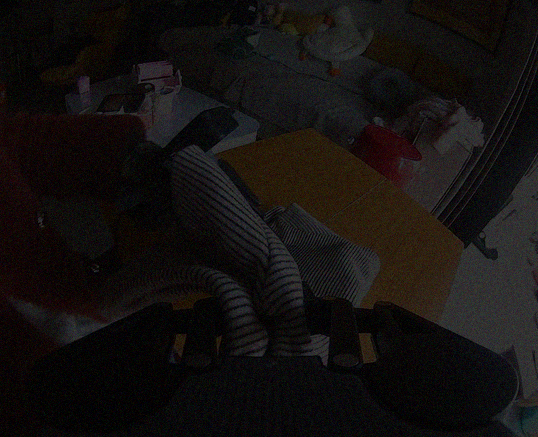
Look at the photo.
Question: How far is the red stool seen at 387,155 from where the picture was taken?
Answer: Looks like 0.703 m.

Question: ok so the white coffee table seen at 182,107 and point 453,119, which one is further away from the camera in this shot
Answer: I'd go with the white coffee table seen at 182,107.

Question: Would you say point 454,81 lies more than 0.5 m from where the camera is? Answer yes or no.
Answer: yes

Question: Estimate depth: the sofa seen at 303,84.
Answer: Roughly 1.348 m.

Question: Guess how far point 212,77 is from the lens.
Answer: It's 1.553 m away.

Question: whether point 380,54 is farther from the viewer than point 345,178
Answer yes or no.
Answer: yes

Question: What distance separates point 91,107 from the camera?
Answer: Estimated at 0.659 m.

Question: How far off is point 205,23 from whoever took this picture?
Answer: Its depth is about 1.944 m.

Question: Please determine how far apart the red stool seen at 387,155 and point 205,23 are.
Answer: 2.561 m

